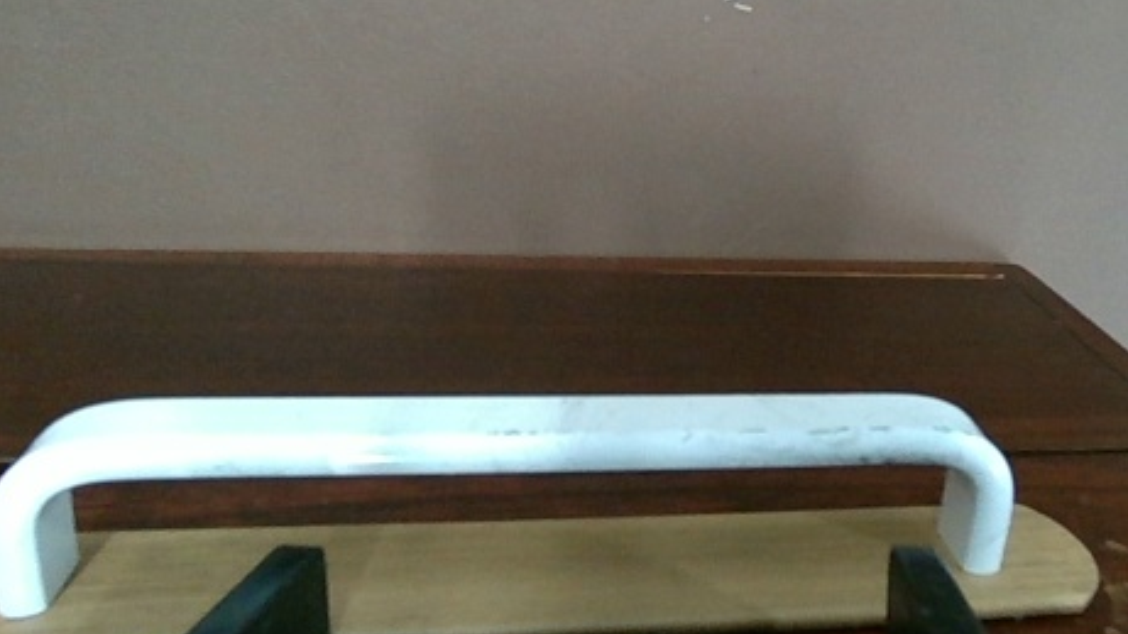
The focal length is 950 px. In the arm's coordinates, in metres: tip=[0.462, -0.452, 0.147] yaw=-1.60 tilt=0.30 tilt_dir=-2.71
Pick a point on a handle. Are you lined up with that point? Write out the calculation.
Handle: at (502, 436)
Going straight down, the gripper lands at: (608, 599)
Error right in the picture ≈ -0.015 m
Error up in the picture ≈ 0.037 m
Picture right, in the arm's axes = (cos(yaw), sin(yaw)) = (cos(-1.60), sin(-1.60)) = (-0.029, -1.000)
Picture up, in the arm's axes = (-sin(yaw), cos(yaw)) = (1.000, -0.029)
Move = error right × picture right + error up × picture up = -0.015 × (-0.029, -1.000) + 0.037 × (1.000, -0.029) = (0.037, 0.014) m
Goal = tip + move = (0.462, -0.452) + (0.037, 0.014) = (0.499, -0.438) m
Distance to move = √(0.037² + 0.014²) = 0.040 m
Lined up (within 0.02 m)? 0.040 ≥ 0.02, so no
